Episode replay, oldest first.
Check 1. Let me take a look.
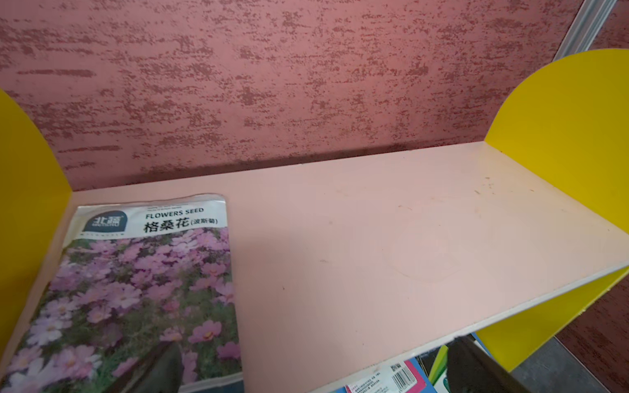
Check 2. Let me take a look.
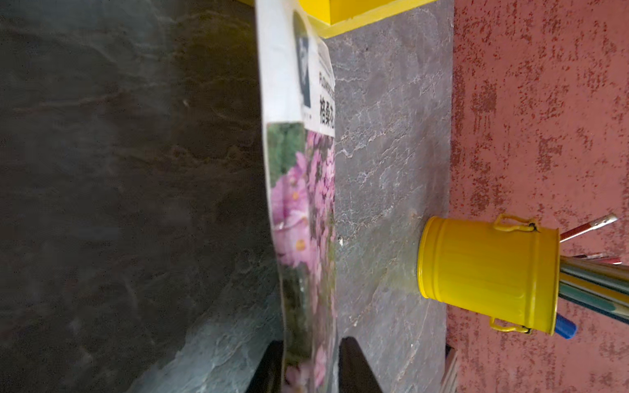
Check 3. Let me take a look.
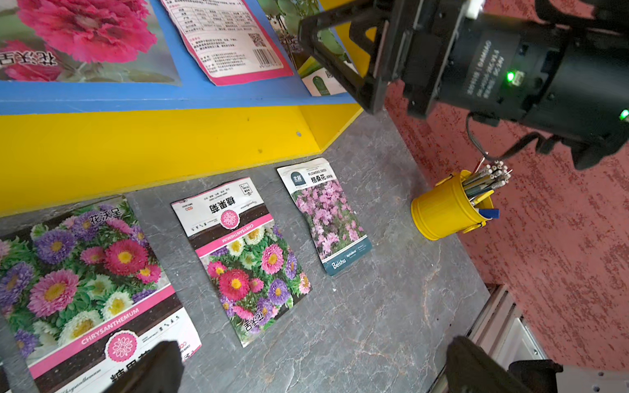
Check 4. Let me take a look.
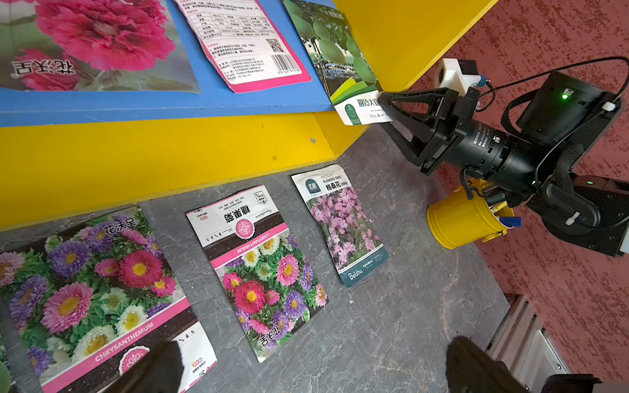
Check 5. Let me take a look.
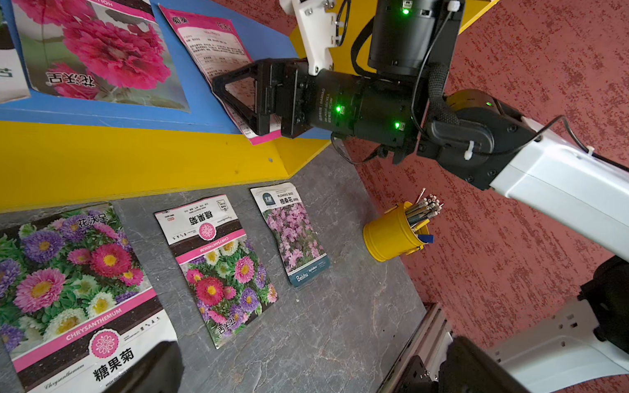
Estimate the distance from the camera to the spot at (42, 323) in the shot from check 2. 0.072 m.
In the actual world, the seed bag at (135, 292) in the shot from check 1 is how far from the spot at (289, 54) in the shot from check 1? 0.311 m.
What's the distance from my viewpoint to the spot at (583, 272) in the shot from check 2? 0.224 m.
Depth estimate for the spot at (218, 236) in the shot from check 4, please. 0.324 m.
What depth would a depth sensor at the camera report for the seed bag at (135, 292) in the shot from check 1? 0.168 m.
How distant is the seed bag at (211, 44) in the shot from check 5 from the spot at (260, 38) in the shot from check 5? 0.122 m.
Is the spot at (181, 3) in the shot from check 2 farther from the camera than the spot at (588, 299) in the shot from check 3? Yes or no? No.
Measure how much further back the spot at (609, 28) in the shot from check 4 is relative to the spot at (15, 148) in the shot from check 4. 0.205 m.
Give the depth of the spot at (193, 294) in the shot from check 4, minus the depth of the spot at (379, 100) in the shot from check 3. 0.114 m.
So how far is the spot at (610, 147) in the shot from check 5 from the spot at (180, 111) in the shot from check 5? 0.737 m.
